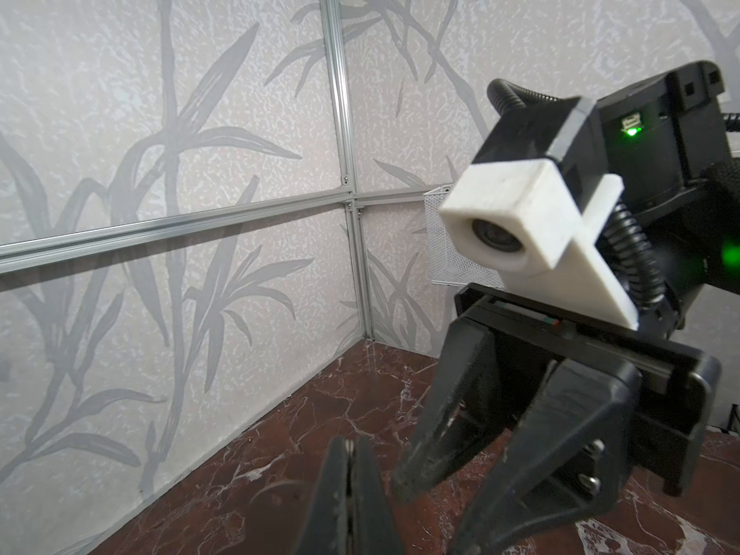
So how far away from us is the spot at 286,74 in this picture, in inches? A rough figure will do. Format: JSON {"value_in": 26}
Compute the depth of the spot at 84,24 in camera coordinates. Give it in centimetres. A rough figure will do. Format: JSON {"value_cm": 40}
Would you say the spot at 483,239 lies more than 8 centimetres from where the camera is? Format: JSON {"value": true}
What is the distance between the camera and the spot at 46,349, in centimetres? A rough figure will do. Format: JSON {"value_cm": 39}
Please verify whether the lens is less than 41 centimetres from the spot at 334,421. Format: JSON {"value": false}
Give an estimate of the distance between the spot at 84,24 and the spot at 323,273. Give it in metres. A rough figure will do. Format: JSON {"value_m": 0.58}
